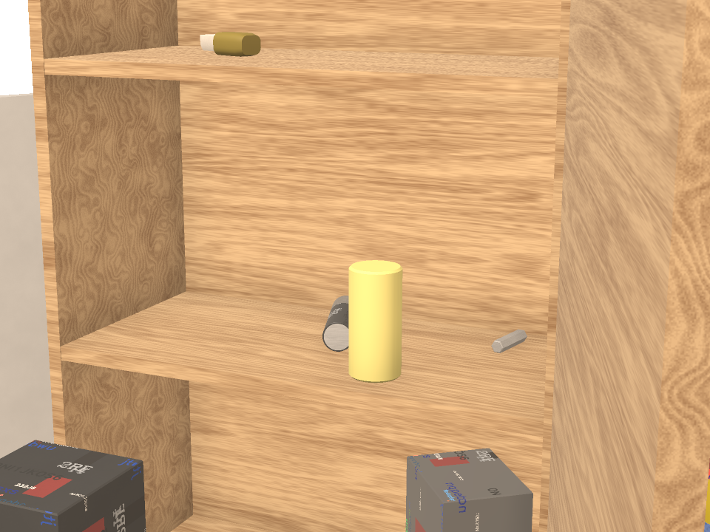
The surface at [486, 464] is how far from the camera, in cm?
=> Around 83.6 centimetres.
Distance of the plug near [231, 43] from the lens, in cm?
=> Depth: 80.6 centimetres.
Compare the depth of the cylinder near [375, 321] and the surface at [208, 228]. Which is farther?
=> Farther: the surface at [208, 228]
Next, the distance between the battery near [337, 326] and the plug near [231, 43]. Give it in cm.
=> approx 20.2 centimetres
how far is the cylinder near [375, 321] from the surface at [677, 335] in real life
Give it in cm.
=> The distance is about 43.9 centimetres.
Which has the larger distance to the camera, the surface at [494, 513] or the surface at [677, 335]?
=> That would be the surface at [494, 513].
How far into the scene is the battery near [337, 326], counting from the camera, in cm?
=> It's 81.7 centimetres away.
Can you measure the surface at [692, 414] to the surface at [390, 49], in cm?
=> The distance is about 57.6 centimetres.
